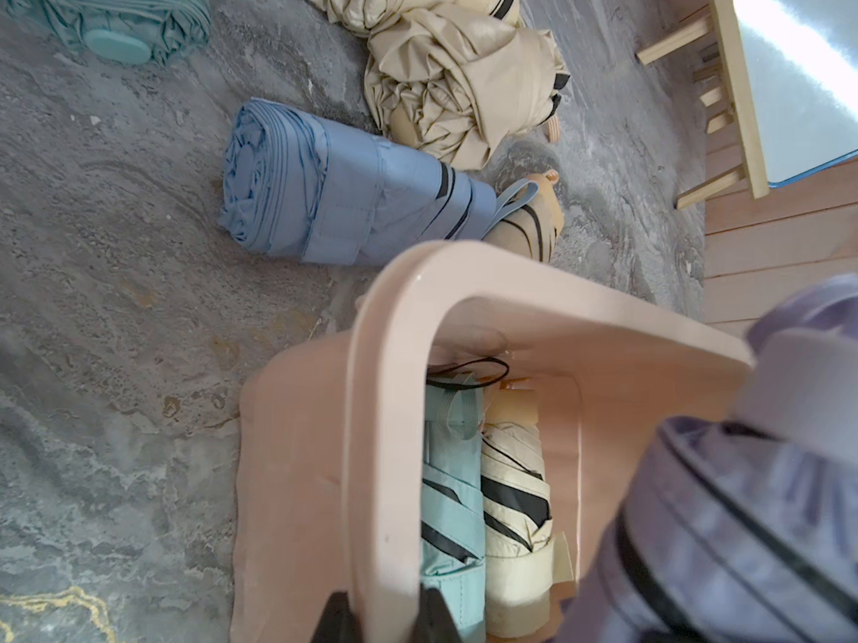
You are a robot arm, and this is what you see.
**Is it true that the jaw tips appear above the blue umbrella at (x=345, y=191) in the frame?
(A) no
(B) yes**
A

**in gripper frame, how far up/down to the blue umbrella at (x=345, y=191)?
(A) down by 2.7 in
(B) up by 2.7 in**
B

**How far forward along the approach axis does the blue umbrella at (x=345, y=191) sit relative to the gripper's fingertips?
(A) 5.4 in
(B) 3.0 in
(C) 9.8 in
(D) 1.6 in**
A

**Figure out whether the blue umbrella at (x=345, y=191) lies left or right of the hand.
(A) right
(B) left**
B

